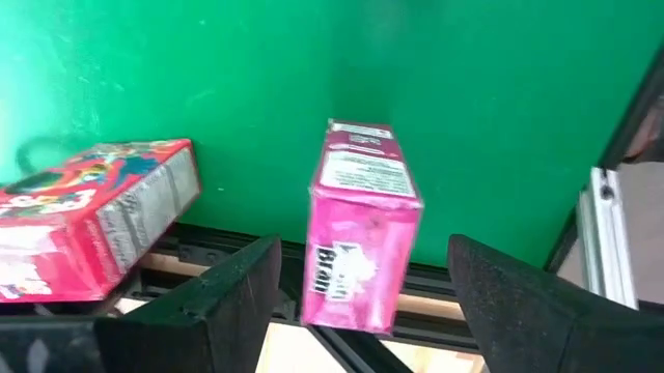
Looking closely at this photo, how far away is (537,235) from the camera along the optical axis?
0.271 meters

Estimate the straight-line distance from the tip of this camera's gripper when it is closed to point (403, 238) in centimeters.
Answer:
3.0

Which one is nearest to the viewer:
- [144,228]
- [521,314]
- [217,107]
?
[521,314]

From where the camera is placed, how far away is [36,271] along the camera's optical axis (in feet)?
0.477

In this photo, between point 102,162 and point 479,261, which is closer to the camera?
point 479,261

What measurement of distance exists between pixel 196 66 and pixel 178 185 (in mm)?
81

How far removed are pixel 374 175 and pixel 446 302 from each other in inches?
7.38

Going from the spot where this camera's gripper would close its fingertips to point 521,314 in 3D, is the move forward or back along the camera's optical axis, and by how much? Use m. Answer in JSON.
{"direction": "back", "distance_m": 0.039}

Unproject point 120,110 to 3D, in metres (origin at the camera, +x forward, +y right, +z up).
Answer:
(0.237, -0.152, 0.056)

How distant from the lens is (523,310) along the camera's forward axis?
0.070 m

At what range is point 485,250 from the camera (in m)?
0.091

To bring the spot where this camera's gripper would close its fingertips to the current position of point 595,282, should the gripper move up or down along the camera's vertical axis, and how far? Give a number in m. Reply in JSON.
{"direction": "down", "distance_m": 0.044}

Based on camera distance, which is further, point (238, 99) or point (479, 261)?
point (238, 99)

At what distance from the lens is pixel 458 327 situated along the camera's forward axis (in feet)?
0.958

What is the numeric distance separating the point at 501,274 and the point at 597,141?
226 millimetres

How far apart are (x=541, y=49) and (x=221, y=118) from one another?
0.718ft

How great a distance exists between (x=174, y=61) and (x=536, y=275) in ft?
0.777

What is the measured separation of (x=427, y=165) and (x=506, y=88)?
0.073 meters

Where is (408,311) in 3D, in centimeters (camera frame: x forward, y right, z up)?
(29.0, 6.3, -10.5)

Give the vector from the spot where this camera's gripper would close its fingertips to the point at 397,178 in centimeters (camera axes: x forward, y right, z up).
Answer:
(3.4, 1.7, 2.4)

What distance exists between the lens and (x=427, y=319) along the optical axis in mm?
292

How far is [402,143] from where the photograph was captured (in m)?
0.243

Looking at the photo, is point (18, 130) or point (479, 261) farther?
point (18, 130)

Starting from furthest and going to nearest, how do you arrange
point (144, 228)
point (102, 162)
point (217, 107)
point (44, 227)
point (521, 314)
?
point (217, 107)
point (102, 162)
point (144, 228)
point (44, 227)
point (521, 314)

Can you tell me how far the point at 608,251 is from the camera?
0.747 feet

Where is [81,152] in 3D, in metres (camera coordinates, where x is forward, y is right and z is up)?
(0.226, -0.173, 0.025)

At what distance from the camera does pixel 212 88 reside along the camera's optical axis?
0.230 metres
